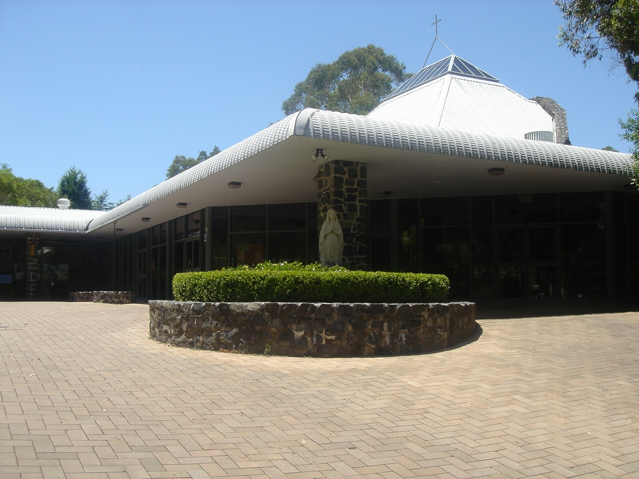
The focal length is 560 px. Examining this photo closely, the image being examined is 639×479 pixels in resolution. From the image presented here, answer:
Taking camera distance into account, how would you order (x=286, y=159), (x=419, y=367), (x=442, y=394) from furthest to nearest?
(x=286, y=159), (x=419, y=367), (x=442, y=394)

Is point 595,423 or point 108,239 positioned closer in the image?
point 595,423

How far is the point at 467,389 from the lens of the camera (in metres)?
6.39

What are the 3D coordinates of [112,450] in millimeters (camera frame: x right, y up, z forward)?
(-1588, -1619, 4262)

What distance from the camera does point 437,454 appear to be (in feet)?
15.2

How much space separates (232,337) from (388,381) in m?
2.58

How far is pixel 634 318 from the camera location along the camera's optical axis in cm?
1133

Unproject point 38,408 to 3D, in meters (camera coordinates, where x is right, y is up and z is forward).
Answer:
(-2.58, -1.56, 5.12)

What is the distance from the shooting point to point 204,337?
27.5 feet

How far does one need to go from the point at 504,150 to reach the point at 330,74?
35962 mm

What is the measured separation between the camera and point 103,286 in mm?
28703

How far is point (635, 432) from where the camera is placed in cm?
527

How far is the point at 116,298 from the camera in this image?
20.2 metres

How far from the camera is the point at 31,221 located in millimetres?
22641

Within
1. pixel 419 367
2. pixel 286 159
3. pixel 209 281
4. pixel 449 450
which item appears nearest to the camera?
pixel 449 450

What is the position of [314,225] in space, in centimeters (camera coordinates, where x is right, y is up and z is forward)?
(-17, 44, 1764)

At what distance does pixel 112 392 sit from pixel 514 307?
1121cm

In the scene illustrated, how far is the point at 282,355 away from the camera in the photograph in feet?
26.0

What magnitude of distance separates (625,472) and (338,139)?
262 inches

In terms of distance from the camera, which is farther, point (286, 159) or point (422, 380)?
point (286, 159)

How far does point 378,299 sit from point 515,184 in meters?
7.87

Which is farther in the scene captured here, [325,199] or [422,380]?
[325,199]

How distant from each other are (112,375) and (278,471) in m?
3.35
